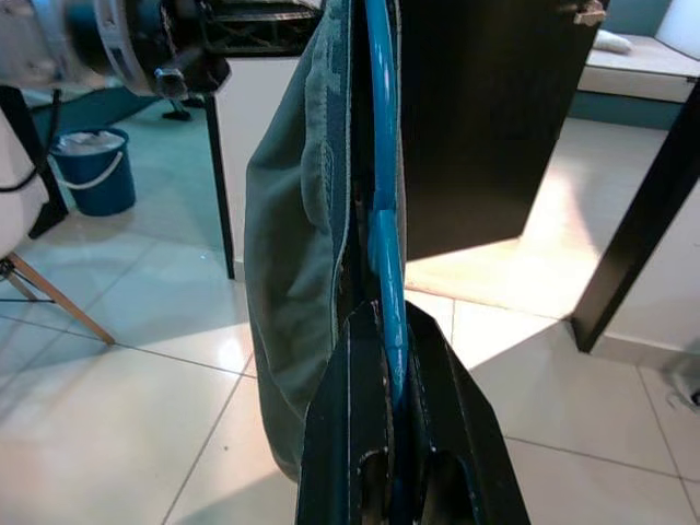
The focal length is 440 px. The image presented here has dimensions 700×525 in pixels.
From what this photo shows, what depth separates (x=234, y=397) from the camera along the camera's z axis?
1083 millimetres

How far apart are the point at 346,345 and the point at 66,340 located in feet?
4.510

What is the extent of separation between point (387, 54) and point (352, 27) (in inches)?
0.72

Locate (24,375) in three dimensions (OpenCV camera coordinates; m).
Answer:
(-0.818, 0.301, 1.110)

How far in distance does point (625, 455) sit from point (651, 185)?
2.044ft

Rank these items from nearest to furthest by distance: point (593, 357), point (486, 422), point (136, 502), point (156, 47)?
point (486, 422)
point (156, 47)
point (136, 502)
point (593, 357)

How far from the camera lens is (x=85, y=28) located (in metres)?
0.204

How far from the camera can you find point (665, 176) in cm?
99.5

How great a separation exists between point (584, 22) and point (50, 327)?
1661 mm

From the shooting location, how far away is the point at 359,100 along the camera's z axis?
0.102 m

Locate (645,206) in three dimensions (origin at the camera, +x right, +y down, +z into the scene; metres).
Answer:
(0.700, -0.119, 1.039)

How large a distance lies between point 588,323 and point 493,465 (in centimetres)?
129.3

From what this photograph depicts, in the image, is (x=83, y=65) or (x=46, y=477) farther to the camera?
(x=46, y=477)

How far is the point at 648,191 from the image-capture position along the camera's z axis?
40.93 inches

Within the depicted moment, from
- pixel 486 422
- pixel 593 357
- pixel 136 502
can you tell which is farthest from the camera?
pixel 593 357

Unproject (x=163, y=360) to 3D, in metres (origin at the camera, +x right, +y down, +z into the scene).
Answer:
(-0.487, 0.272, 1.153)

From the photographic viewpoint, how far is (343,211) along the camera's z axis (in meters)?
0.106

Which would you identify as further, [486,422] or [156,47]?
[156,47]

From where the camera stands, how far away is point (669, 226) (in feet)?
3.233

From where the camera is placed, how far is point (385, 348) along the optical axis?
7.8cm

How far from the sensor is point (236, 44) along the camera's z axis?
21.5 cm

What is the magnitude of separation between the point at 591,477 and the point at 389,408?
3.671 feet

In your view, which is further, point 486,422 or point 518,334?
point 518,334
